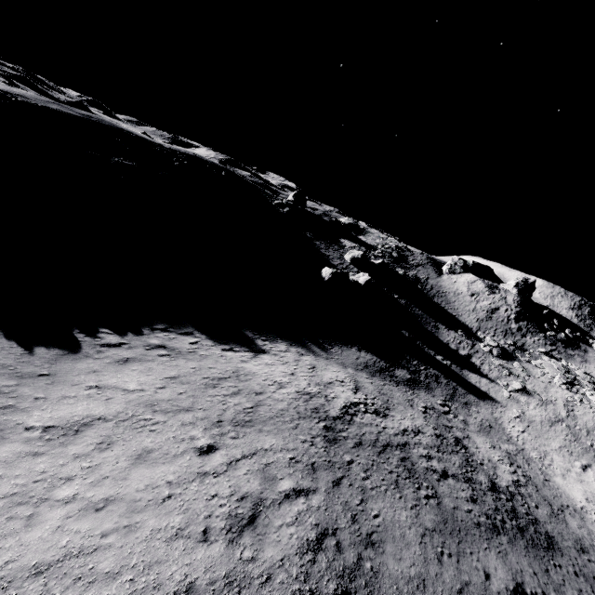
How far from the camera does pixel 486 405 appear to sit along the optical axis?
88.8 ft

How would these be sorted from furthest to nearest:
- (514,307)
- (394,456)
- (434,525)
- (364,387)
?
(514,307) > (364,387) > (394,456) > (434,525)

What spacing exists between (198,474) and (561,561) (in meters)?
16.7

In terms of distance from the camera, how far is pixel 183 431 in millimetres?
10836

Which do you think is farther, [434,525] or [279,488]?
[434,525]

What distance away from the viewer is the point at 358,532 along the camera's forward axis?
9938mm

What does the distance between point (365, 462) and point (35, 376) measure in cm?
1344

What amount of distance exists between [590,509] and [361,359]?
1698cm

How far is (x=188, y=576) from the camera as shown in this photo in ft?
23.3

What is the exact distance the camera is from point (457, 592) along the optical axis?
31.4 ft

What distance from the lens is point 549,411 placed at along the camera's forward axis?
2791 cm

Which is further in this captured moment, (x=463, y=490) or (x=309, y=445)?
(x=463, y=490)

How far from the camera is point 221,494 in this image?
9250 millimetres

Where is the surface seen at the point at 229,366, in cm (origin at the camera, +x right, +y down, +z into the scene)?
(-364, 369, 1584)

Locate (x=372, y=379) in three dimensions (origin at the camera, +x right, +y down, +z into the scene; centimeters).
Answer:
(567, 624, 2255)

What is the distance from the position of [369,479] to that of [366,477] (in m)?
0.13

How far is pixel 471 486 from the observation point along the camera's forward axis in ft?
50.7

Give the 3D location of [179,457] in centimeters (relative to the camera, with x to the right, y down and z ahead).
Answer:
(-389, 530, 983)

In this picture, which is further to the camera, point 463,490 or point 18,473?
point 463,490

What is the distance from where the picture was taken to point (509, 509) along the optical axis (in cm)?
1520

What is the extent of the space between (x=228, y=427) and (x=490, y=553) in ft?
37.8

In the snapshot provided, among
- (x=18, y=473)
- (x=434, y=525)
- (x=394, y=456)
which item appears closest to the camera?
(x=18, y=473)

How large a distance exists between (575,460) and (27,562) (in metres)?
33.4
